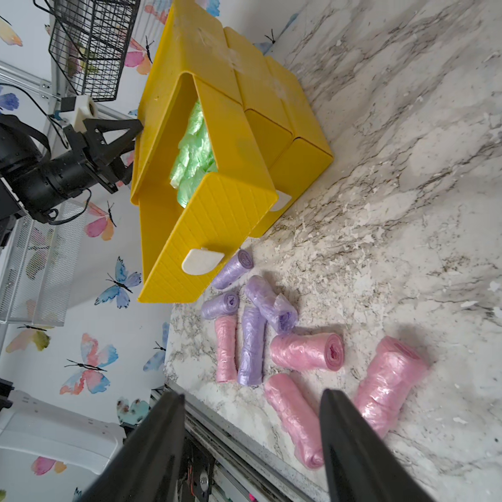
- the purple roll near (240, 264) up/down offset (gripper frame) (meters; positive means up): -0.154
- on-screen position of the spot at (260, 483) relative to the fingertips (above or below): below
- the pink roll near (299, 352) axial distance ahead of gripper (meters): 0.186
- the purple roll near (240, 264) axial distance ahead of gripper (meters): 0.368
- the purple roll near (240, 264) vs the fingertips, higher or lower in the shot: higher
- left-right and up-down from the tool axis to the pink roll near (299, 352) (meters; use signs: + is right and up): [0.064, -0.165]
